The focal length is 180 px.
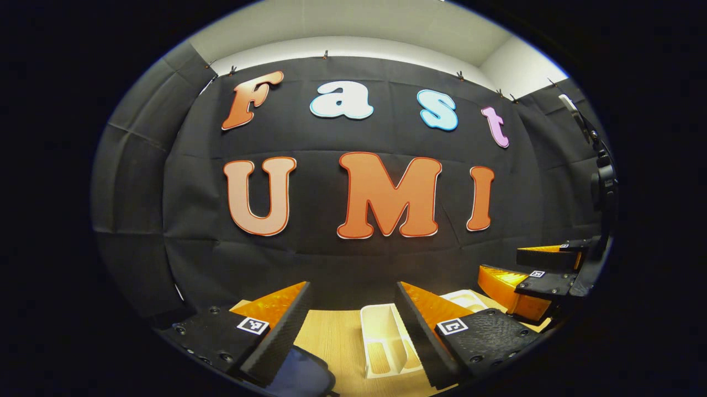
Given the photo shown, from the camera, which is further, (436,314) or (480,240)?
(480,240)

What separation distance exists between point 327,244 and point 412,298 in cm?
48.4

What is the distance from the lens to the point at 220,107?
49.8cm

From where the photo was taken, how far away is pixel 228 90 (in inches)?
19.42

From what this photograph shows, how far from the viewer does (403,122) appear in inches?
21.98

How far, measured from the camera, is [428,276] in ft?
1.94

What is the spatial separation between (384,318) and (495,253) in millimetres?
649

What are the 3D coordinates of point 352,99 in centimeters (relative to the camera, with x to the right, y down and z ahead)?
(-0.3, -42.6, 54.9)

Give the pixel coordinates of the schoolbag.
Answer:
(301, 375)

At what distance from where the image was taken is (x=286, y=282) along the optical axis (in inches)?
23.04

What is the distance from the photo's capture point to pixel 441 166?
55.3cm

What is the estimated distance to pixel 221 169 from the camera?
1.735 feet

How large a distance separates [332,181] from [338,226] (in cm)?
16.2

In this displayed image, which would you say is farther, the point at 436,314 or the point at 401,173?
the point at 401,173

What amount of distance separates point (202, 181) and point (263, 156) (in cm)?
30.0

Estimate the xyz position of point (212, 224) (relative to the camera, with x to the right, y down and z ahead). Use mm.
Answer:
(-562, 106, 537)

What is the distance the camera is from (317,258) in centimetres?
57.1
